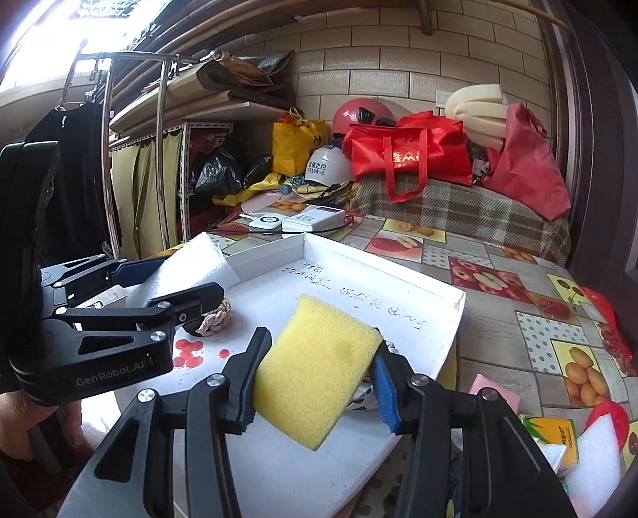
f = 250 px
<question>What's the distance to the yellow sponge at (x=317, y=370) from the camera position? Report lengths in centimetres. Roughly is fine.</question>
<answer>9 centimetres</answer>
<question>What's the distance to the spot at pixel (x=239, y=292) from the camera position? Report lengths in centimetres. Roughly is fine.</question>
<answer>29 centimetres</answer>
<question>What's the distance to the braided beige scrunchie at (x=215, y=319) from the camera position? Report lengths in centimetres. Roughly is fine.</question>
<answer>22 centimetres</answer>
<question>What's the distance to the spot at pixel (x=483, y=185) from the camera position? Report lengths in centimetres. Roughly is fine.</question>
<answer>65 centimetres</answer>
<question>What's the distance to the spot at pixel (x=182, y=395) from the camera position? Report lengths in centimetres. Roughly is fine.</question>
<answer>7 centimetres</answer>
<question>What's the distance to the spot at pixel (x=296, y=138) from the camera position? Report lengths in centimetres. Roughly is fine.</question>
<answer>85 centimetres</answer>
